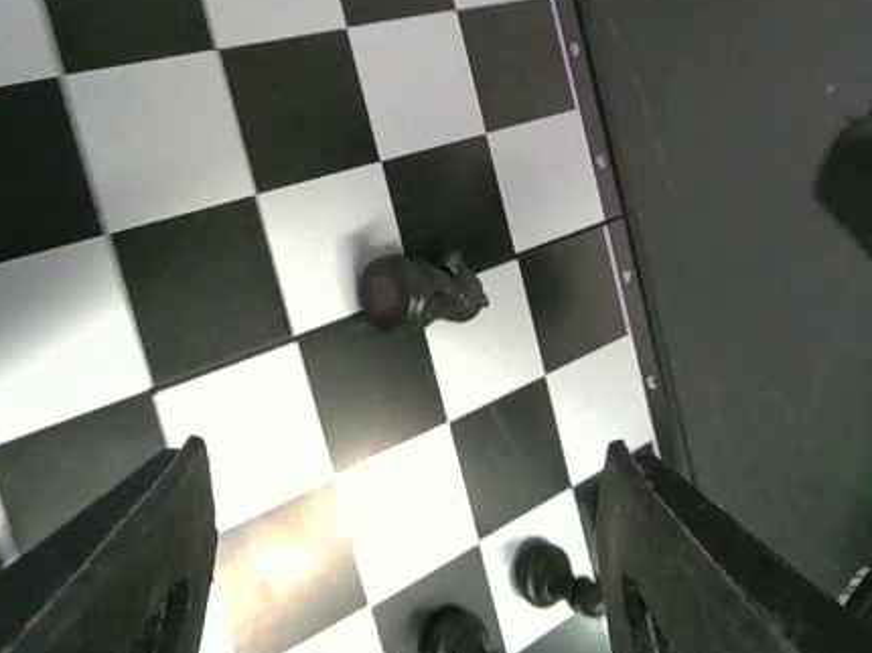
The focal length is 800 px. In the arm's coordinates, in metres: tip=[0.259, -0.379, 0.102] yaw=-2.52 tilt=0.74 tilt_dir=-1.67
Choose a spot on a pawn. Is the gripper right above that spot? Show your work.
Pawn: at (548, 583)
Where the gripper would land: (215, 406)
Error right in the image ≈ 0.083 m
Error up in the image ≈ -0.049 m
Image right, in the arm's axes = (cos(yaw), sin(yaw)) = (cos(-2.52), sin(-2.52)) = (-0.813, -0.582)
Image up, in the arm's axes = (-sin(yaw), cos(yaw)) = (0.582, -0.813)
Move = error right × image right + error up × image up = 0.083 × (-0.813, -0.582) + (-0.049) × (0.582, -0.813) = (-0.096, -0.008) m
New position = tip + move = (0.259, -0.379) + (-0.096, -0.008) = (0.163, -0.387) m
Length of the move = √((-0.096)² + (-0.008)²) = 0.096 m
Lined up (within 0.02 m)? 0.096 ≥ 0.02, so no
